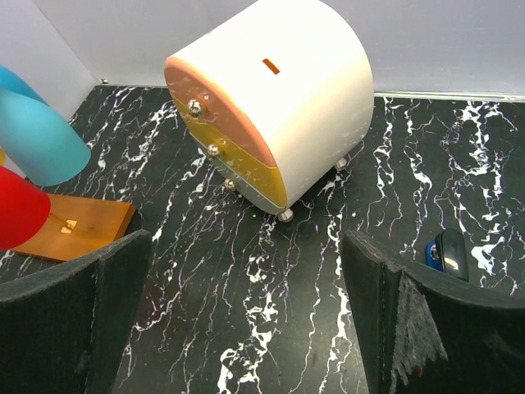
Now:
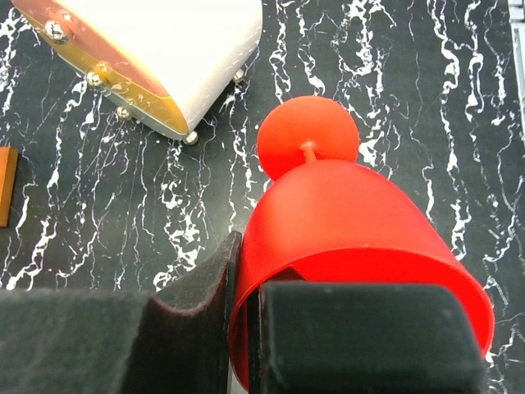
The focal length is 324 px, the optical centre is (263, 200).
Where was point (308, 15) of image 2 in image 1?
[417, 117]
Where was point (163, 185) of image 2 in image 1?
[251, 258]
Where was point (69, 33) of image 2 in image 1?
[204, 109]
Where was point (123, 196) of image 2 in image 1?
[211, 262]
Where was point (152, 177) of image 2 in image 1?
[242, 248]
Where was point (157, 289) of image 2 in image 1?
[222, 367]
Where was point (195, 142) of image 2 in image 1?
[289, 220]
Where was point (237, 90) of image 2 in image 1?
[338, 178]
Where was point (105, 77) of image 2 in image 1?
[222, 149]
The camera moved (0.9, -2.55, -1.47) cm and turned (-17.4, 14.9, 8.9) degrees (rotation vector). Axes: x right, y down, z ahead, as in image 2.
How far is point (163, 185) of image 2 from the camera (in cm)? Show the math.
Same point in image 1: (251, 258)
Lens distortion: small
Corrected for the turn = (251, 258) rotated by (17.4, -14.9, -8.9) degrees = (166, 167)
Disparity in y = 167 - 185 = -18 px
Pixels from centre = 167 - 200 = -33 px
Depth = (focal length * move down - pixels from centre * move ahead) / disparity = (324 * (-2.55) - (-33) * (-1.47)) / (-18) = (-826.2 - 48.51) / (-18) = -874.71 / (-18) = 48.6 cm
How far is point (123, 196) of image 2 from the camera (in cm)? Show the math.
Same point in image 1: (211, 262)
Lens distortion: small
Corrected for the turn = (211, 262) rotated by (17.4, -14.9, -8.9) degrees = (123, 178)
Disparity in y = 178 - 196 = -18 px
Pixels from centre = 178 - 200 = -22 px
Depth = (focal length * move down - pixels from centre * move ahead) / disparity = (324 * (-2.55) - (-22) * (-1.47)) / (-18) = (-826.2 - 32.34) / (-18) = -858.54 / (-18) = 47.7 cm
